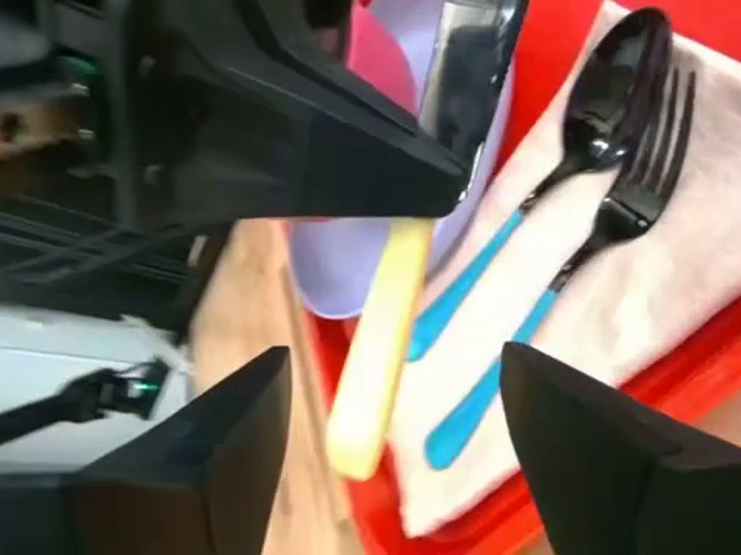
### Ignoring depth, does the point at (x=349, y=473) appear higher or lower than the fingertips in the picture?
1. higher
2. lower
2. lower

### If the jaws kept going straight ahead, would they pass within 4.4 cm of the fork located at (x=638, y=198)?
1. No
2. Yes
1. No

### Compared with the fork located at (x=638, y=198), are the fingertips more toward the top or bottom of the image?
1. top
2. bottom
2. bottom

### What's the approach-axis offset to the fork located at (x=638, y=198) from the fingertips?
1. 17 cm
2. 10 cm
2. 10 cm

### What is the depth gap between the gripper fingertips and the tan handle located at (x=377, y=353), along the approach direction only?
1 cm

